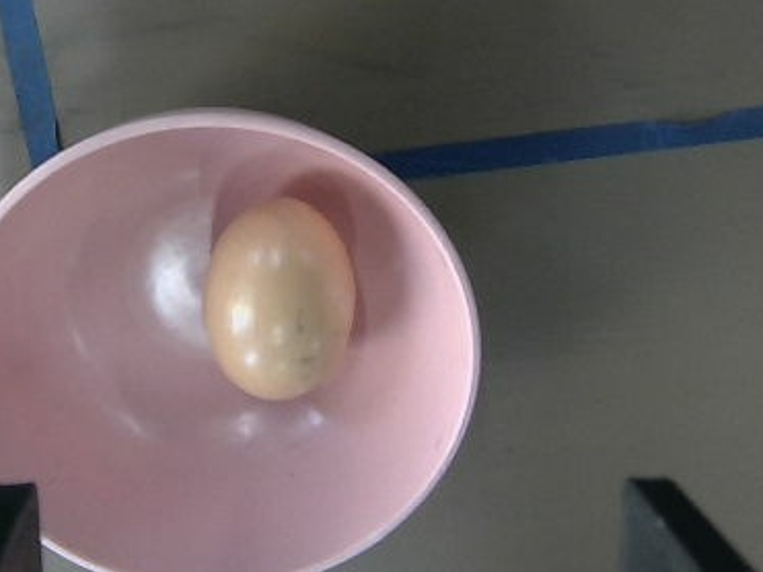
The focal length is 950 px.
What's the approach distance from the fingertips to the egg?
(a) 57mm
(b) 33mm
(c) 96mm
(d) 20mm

(c)

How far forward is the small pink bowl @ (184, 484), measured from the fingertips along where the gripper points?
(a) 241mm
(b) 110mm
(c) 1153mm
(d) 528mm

(b)

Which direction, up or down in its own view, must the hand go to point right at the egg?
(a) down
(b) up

(b)

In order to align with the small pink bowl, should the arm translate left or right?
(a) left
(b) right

(a)

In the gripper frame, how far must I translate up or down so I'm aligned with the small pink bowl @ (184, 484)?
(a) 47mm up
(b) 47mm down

(b)

